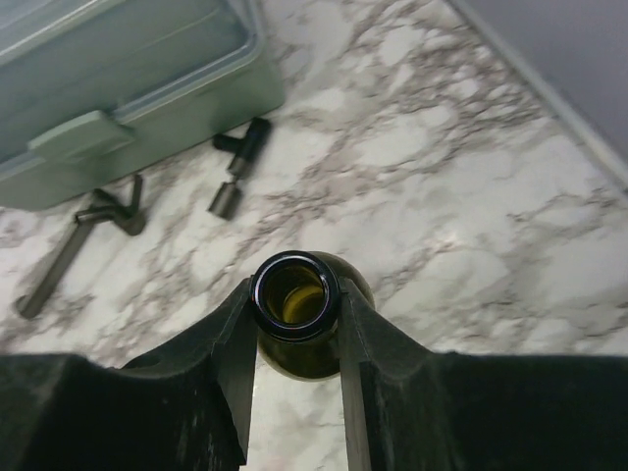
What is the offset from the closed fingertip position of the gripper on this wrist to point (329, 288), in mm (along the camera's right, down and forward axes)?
(10, -2, -17)

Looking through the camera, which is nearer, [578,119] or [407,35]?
[578,119]

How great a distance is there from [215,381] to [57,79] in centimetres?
38.0

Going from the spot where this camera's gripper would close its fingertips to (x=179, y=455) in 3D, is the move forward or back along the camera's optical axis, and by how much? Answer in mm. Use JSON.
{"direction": "back", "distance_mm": 84}

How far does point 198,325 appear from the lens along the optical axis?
9.8 cm

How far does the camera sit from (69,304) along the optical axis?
49.8 cm

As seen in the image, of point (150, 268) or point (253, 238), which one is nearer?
point (253, 238)

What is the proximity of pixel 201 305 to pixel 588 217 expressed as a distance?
0.410 m

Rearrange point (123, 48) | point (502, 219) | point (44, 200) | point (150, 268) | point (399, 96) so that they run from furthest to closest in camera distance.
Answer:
point (44, 200) → point (150, 268) → point (399, 96) → point (502, 219) → point (123, 48)

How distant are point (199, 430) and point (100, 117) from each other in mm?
381

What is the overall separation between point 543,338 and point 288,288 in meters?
0.304

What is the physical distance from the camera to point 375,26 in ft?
1.498

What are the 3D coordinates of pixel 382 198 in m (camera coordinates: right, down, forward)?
(0.070, -0.042, 0.413)

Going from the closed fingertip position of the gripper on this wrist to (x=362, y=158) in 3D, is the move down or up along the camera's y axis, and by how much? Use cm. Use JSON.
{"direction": "up", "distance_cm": 10.8}

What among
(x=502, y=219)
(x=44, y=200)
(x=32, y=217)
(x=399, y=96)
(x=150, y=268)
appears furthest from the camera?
(x=32, y=217)

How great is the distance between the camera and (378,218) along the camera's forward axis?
409mm

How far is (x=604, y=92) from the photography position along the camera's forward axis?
1.180ft

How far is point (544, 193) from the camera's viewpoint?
1.213 ft

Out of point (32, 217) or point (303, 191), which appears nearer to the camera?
point (303, 191)

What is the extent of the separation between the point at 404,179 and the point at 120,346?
15.36 inches

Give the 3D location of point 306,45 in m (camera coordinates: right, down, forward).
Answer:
(-0.013, -0.241, 0.478)

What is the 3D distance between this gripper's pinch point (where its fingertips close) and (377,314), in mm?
50

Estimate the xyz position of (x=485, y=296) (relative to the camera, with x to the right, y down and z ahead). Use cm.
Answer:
(16.1, 5.6, 36.6)

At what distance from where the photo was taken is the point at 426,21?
0.440 meters

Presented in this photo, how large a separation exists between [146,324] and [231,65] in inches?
12.23

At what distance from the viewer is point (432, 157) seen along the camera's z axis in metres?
0.407

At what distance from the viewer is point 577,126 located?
0.382m
